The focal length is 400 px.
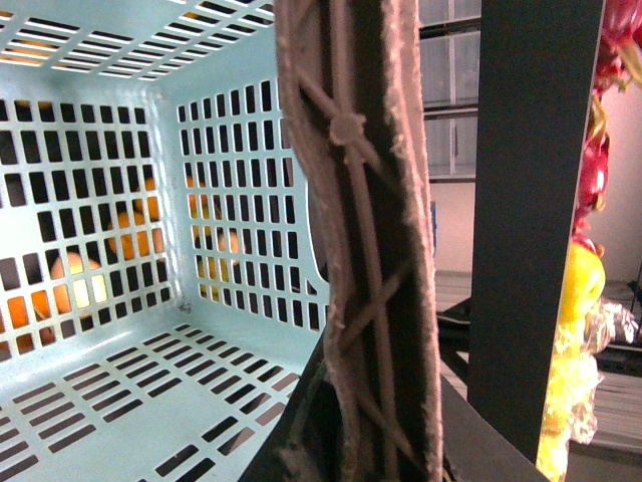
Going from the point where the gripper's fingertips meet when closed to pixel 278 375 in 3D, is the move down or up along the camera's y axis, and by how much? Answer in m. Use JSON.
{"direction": "down", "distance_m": 0.079}

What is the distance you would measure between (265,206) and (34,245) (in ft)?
0.540

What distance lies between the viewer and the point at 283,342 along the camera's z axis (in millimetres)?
328

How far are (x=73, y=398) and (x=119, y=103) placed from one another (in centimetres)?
21.9

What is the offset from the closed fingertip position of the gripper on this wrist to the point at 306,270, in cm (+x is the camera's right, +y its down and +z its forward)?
(-2.1, 0.1, 20.8)

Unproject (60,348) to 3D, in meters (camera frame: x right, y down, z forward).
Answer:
(-0.195, 0.077, 0.297)

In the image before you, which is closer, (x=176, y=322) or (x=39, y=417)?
(x=39, y=417)

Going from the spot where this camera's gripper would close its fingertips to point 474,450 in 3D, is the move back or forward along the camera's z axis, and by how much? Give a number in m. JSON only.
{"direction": "back", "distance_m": 0.036}

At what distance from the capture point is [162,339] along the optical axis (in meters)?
0.346

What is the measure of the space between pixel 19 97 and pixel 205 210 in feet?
0.487

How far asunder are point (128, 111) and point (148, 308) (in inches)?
6.50

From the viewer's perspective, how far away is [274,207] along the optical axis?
1.041 feet

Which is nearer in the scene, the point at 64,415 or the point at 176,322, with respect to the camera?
the point at 64,415

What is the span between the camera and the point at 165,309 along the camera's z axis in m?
0.362

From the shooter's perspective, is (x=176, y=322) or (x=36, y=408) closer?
(x=36, y=408)

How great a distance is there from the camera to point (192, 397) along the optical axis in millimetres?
278

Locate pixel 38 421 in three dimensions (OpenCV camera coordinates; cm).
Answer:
(-17.9, 11.1, 25.2)

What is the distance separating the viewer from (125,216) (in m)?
0.326

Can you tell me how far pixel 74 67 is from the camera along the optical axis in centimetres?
27.3

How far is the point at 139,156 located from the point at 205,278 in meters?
0.118

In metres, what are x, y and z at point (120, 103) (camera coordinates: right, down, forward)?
(-0.156, -0.111, 0.311)

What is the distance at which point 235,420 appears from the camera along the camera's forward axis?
0.261 meters

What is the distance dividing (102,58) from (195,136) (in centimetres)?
9.0

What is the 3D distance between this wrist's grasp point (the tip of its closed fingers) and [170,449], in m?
0.197

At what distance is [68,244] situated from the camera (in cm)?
29.3
